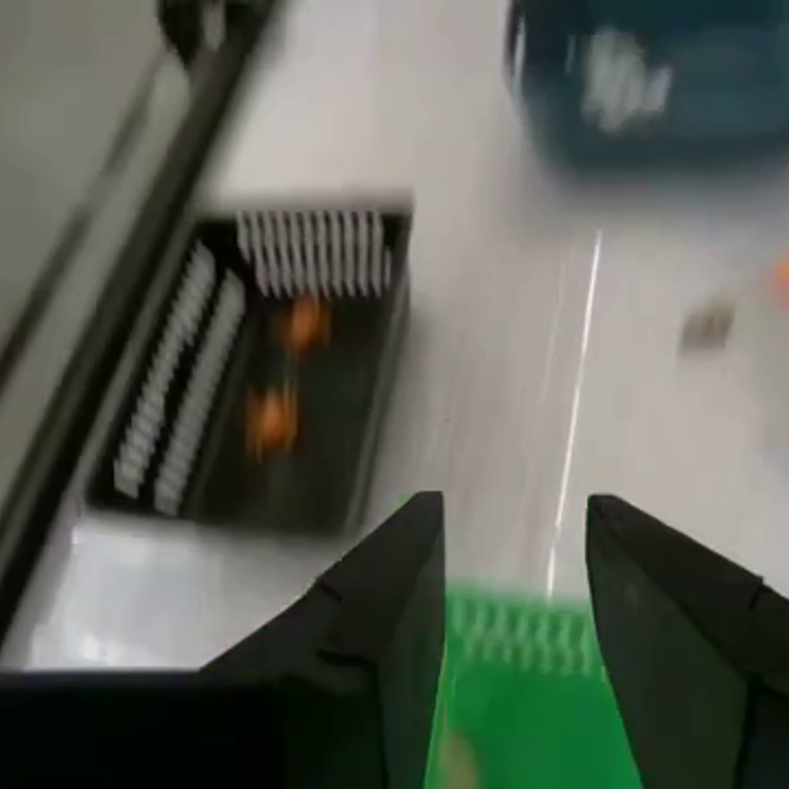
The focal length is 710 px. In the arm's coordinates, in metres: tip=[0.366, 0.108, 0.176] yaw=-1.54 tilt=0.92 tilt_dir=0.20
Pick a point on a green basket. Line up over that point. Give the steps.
Green basket: pixel (527, 726)
Going straight down, the gripper lands at: (588, 700)
Gap right in the picture ≈ -0.022 m
Gap up in the picture ≈ -0.008 m
Picture right, in the arm's axes = (cos(yaw), sin(yaw)) = (cos(-1.54), sin(-1.54)) = (0.031, -1.000)
Picture up, in the arm's axes = (-sin(yaw), cos(yaw)) = (1.000, 0.031)
Move = gap right · picture right + gap up · picture up = -0.022 · (0.031, -1.000) + (-0.008) · (1.000, 0.031) = (-0.009, 0.022) m
Goal = tip + move = (0.366, 0.108) + (-0.009, 0.022) = (0.357, 0.130) m
Distance to move = √((-0.009)² + 0.022²) = 0.024 m
Already lined up (within 0.02 m)? 0.024 ≥ 0.02, so no
